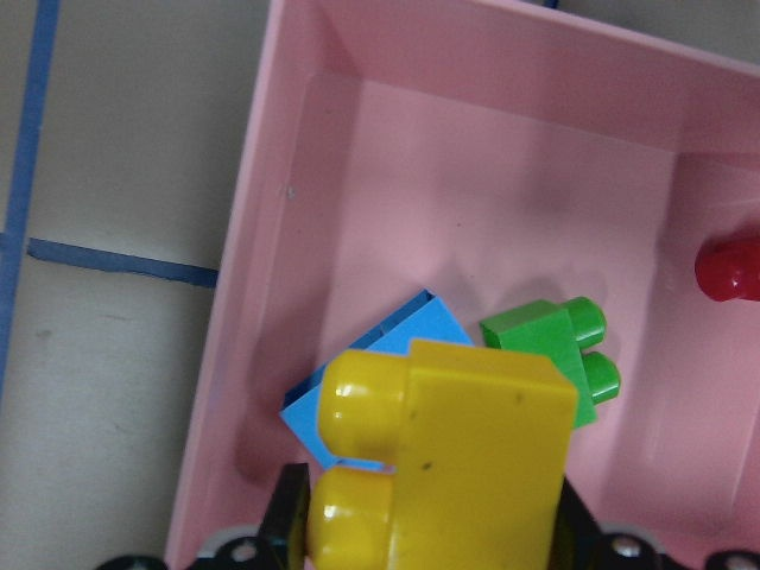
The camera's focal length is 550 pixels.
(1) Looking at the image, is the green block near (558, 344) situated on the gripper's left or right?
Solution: Right
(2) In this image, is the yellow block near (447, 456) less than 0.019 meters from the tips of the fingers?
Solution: No
